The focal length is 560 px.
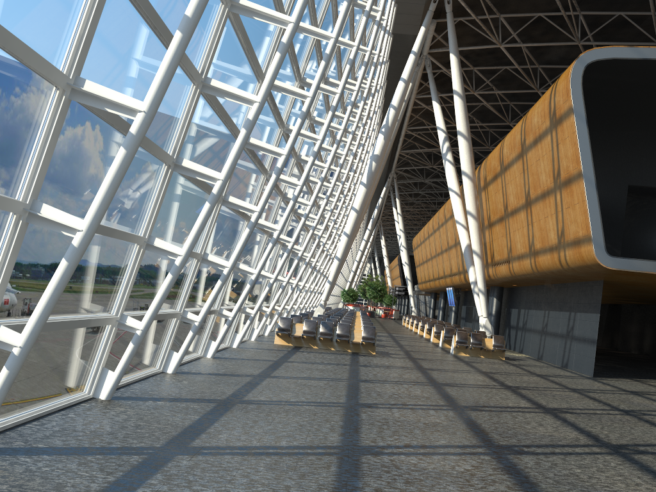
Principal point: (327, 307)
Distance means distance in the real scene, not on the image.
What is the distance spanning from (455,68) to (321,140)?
1315 cm

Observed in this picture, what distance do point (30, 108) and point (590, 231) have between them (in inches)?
510

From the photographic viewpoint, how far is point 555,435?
817 centimetres

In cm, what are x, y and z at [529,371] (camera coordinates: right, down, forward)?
(623, 198, 1747)

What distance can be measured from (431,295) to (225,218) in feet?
142

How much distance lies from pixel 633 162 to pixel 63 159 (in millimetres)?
19728

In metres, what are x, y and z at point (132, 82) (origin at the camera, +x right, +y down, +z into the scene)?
(-2.05, -2.34, 5.90)

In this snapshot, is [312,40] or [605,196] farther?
[605,196]

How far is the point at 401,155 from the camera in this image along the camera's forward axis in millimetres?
58164

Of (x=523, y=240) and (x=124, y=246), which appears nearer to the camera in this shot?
(x=124, y=246)

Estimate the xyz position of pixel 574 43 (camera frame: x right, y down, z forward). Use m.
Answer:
(12.58, -13.42, 28.78)

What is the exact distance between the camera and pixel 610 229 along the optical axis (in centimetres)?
1964

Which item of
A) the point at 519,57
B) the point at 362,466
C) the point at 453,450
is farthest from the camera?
the point at 519,57

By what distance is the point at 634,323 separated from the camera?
36.8 m

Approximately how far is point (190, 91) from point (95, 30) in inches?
102

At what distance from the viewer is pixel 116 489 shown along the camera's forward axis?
4432 millimetres

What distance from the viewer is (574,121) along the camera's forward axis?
1394 cm

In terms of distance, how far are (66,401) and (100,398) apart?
23.8 inches

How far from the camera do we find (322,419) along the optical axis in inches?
304

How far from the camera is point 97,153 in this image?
18.8 ft

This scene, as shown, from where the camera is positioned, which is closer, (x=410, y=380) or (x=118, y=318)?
(x=118, y=318)

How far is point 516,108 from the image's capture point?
141 ft

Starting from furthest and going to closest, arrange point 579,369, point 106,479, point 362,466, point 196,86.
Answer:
point 579,369 → point 196,86 → point 362,466 → point 106,479
